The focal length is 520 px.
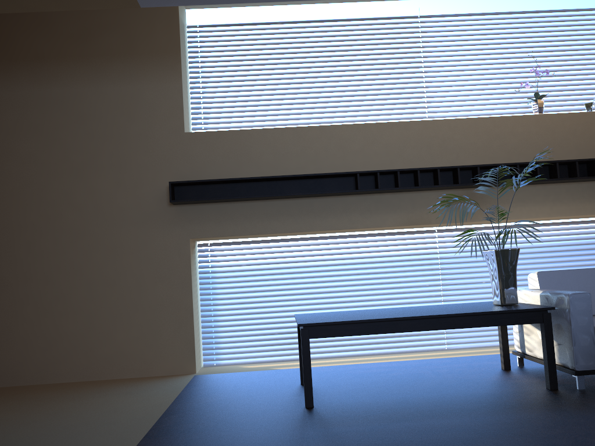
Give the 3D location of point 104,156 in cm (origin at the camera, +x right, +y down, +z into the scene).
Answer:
(-204, -85, 544)

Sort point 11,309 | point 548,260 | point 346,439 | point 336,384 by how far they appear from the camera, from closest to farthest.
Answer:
point 346,439 < point 336,384 < point 11,309 < point 548,260

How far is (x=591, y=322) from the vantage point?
374cm

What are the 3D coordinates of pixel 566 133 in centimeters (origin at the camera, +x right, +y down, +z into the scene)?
(294, -113, 564)

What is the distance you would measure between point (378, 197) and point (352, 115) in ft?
3.53

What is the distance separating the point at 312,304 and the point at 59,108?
3428mm

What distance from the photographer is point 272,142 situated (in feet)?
18.1

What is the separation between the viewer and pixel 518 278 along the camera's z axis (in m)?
5.87

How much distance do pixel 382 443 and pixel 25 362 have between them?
4054 millimetres

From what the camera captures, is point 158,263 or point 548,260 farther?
point 548,260

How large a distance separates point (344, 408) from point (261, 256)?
8.17ft

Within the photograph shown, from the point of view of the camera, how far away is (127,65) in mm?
5520

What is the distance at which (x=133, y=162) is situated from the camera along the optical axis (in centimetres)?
545

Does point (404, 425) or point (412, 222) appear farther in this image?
point (412, 222)

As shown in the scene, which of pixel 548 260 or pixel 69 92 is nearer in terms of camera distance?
pixel 69 92

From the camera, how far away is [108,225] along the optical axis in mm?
5393

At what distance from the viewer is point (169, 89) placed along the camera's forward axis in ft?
18.1

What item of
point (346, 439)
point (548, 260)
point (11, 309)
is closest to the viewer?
point (346, 439)

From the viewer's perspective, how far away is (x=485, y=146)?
18.4ft

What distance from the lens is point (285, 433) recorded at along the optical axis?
3140 millimetres

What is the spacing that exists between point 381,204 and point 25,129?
3.84m

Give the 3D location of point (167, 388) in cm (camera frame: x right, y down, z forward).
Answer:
(-119, 138, 468)

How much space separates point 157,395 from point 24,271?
2127mm
